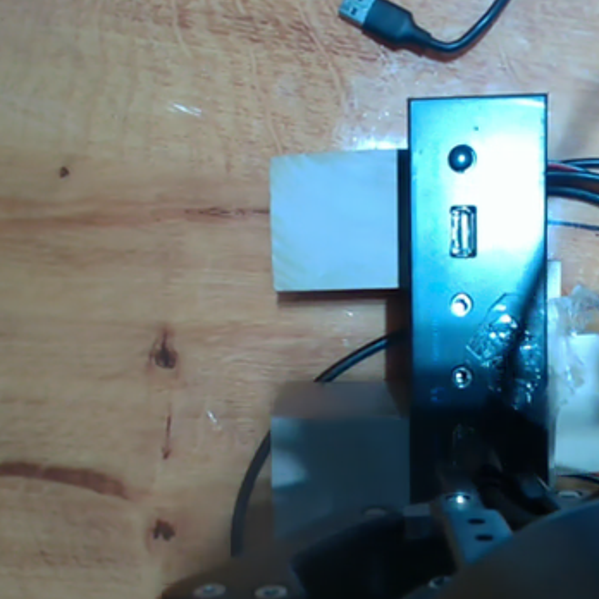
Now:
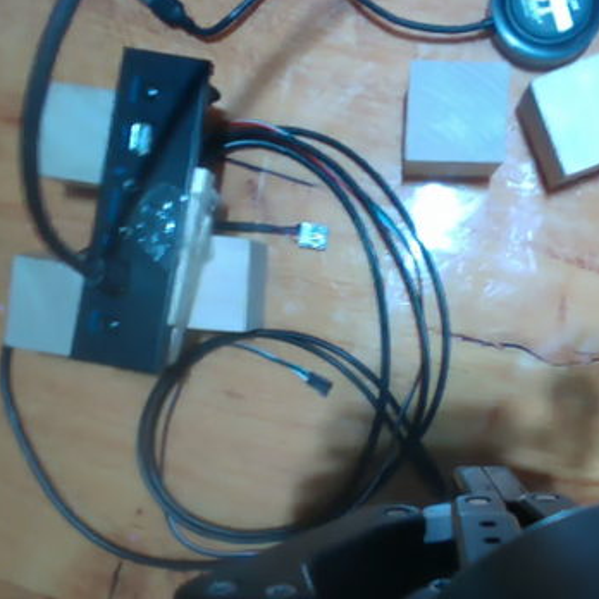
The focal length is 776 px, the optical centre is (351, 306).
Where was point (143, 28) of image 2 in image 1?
[354, 57]
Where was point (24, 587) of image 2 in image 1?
out of view
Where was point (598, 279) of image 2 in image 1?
out of view
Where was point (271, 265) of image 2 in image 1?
hidden
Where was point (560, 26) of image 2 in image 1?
out of view
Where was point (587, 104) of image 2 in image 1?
out of view
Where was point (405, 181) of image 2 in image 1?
out of view
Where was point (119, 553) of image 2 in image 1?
out of view
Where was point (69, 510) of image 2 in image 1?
out of view
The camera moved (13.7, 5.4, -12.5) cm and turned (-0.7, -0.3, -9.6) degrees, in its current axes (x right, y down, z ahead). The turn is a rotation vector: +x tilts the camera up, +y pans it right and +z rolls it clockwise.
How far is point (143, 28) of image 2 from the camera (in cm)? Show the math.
Same point in image 1: (354, 57)
Lens distortion: small
With the camera's turn undone = (354, 57) rotated by (0.7, 0.3, 9.6) degrees = (401, 51)
Shift in x = 401 - 143 = 258 px
Pixels from centre = 401 - 351 = 50 px
Depth = (focal length * move right - pixels from centre * move ahead) / shift = (776 * 13.7 - 50 * (-12.5)) / 258 = (10631.2 - (-625)) / 258 = 11256.2 / 258 = 43.6 cm
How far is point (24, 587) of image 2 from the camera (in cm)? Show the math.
Same point in image 1: out of view, so can't triangulate
Depth: about 45.2 cm
